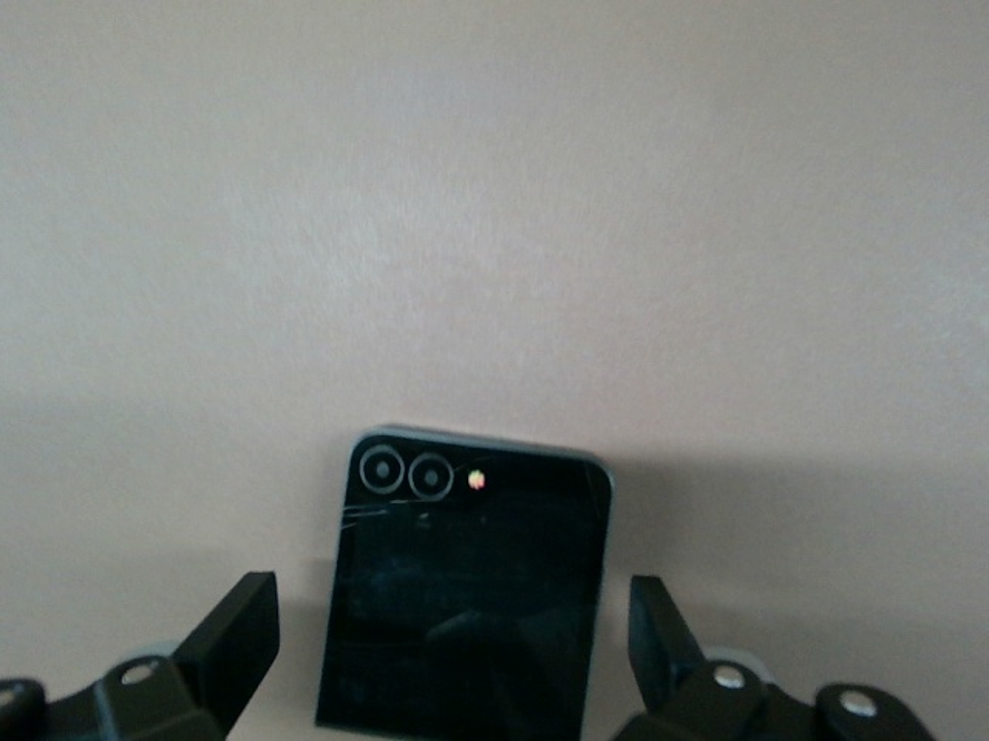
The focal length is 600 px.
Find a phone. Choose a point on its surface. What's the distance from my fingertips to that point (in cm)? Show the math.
Where the fingertips would meet: pixel (459, 590), depth ≈ 16.4 cm
Phone: pixel (472, 554), depth ≈ 16.4 cm
Ahead = object depth − fingertip depth = 16.4 − 16.4 = 0.0 cm
Right of the fingertips ≈ 0.4 cm
Down from the fingertips ≈ -1.0 cm
Distance = √(ahead² + right² + down²) = √(0.0² + 0.4² + (-1.0)²) = 1.1 cm
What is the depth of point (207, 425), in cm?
17.8
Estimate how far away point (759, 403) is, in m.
0.168
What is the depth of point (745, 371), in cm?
16.9
